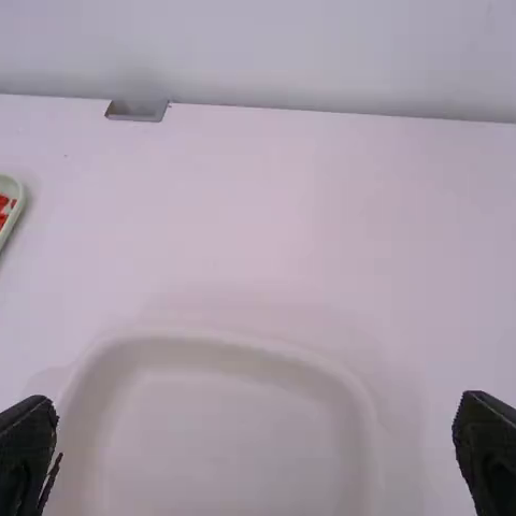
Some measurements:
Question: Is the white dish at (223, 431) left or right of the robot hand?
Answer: Left.

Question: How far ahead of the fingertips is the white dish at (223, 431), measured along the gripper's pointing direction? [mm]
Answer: 128 millimetres.

